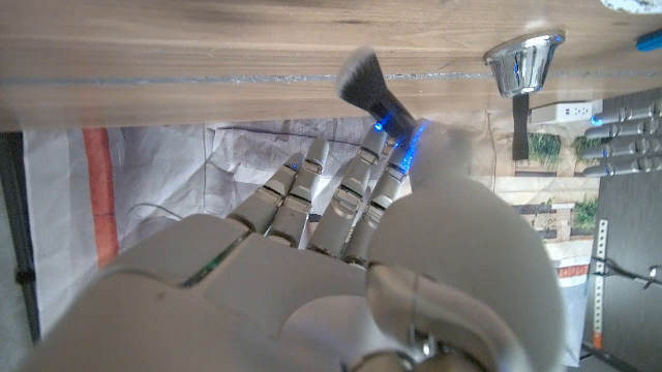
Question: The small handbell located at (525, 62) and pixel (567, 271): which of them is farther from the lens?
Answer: Pixel (567, 271).

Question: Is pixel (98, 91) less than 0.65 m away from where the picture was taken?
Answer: Yes.

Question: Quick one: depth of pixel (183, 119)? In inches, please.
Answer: 18.5 in.

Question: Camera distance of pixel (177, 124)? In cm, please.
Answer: 51.0 cm.

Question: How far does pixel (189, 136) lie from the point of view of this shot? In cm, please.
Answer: 52.7 cm.

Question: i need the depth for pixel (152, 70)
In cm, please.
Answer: 25.2 cm.

